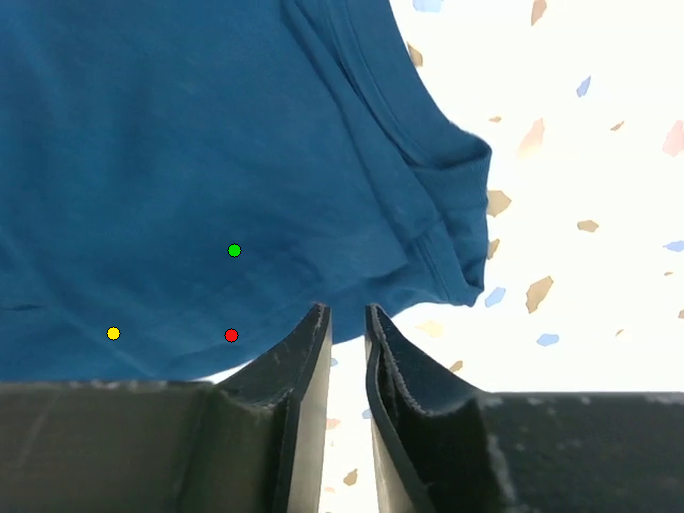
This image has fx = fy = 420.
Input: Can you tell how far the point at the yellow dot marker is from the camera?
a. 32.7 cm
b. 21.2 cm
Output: b
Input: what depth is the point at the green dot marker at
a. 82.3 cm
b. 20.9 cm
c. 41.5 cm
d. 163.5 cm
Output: b
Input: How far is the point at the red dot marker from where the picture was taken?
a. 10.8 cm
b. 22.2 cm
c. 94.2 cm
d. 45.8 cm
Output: b
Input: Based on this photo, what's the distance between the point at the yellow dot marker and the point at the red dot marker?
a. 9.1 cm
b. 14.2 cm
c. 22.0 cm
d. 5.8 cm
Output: d
